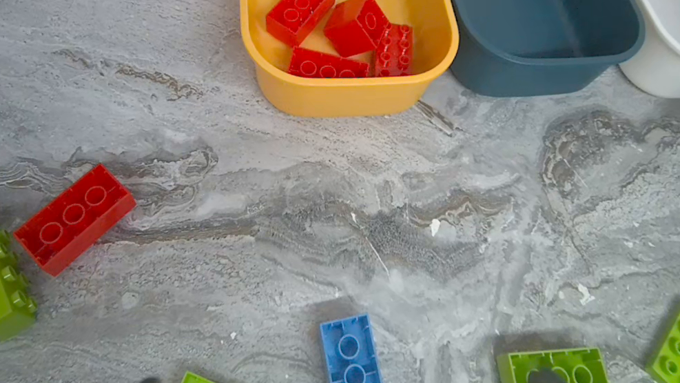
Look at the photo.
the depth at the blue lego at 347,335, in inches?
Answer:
11
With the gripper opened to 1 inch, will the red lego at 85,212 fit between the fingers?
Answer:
No
